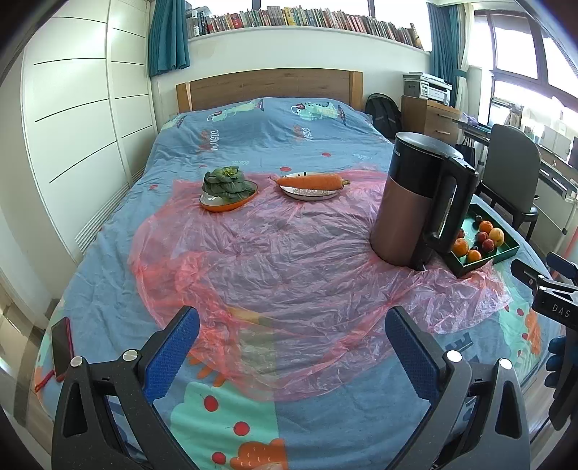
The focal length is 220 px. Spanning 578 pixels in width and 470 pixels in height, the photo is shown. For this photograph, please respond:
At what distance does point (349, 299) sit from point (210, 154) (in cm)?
100.8

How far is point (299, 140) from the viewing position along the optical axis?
43.96 inches

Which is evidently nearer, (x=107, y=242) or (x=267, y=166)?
(x=107, y=242)

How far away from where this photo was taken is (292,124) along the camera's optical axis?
116.5cm

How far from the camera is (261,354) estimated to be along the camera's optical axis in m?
0.276

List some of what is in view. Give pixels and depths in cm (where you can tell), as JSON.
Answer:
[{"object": "orange dish", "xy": [217, 208], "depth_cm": 55.6}, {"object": "phone", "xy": [61, 347]}, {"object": "pink plastic sheet", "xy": [289, 260], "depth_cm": 41.4}, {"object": "white plate", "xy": [307, 193], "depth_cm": 61.0}, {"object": "kettle", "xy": [415, 203], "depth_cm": 32.1}, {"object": "tray", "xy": [506, 251]}]

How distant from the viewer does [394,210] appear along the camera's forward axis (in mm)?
363

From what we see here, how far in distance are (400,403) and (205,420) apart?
251 millimetres

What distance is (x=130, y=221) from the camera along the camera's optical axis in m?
0.563

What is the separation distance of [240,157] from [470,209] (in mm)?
934

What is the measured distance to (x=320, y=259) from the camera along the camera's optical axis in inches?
16.23

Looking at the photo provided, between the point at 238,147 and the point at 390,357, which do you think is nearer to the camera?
the point at 390,357

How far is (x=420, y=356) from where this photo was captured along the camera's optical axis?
0.229ft

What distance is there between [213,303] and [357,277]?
0.248m

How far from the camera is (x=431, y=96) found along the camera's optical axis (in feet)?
4.422

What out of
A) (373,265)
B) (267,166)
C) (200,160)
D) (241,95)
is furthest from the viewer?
(241,95)

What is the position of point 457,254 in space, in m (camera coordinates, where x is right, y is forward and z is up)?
(0.368, 0.387, -0.023)

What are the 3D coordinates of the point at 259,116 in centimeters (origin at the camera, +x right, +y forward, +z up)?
(-17.3, 112.0, 73.2)
